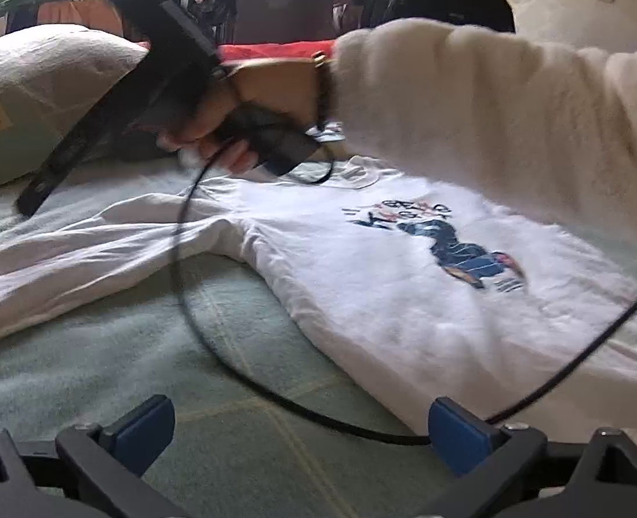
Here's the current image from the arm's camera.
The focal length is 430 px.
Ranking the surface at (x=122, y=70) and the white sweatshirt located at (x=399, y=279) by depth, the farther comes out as the surface at (x=122, y=70).
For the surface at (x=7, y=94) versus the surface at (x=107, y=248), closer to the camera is the surface at (x=107, y=248).
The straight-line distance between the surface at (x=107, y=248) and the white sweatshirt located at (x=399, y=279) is 22.6 cm.
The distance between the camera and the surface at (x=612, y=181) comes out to 21.2 cm.
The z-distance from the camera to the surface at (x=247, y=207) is 42.2 cm.
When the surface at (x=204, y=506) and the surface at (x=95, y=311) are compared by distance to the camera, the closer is the surface at (x=204, y=506).
